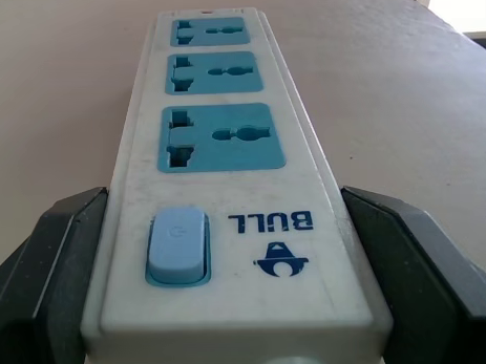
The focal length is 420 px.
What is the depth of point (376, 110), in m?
0.190
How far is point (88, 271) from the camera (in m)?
0.078
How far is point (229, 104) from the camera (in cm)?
13.0
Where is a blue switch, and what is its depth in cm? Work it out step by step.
Location: (178, 236)
Edges: (149, 247), (205, 245)
Size in the image = sqrt((205 - 149)^2 + (247 - 245)^2) = 56 px
Actual size ≈ 1.1 cm
Distance = focal length * actual size / size in the image = 420 * 1.1 / 56 = 8.3 cm
